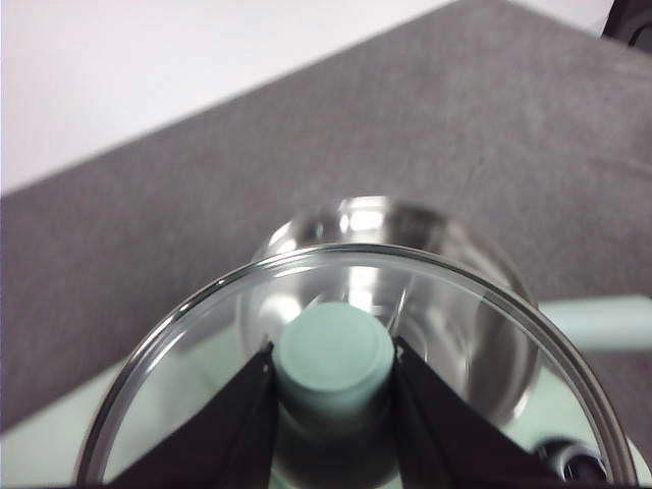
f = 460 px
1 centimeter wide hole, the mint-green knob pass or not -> nope
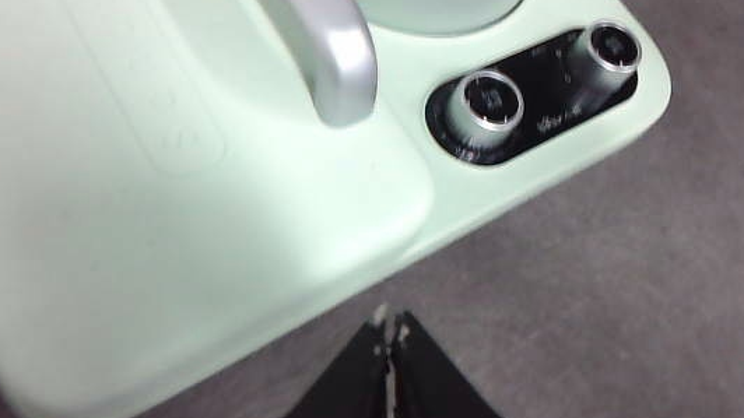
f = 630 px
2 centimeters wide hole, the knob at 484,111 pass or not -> nope
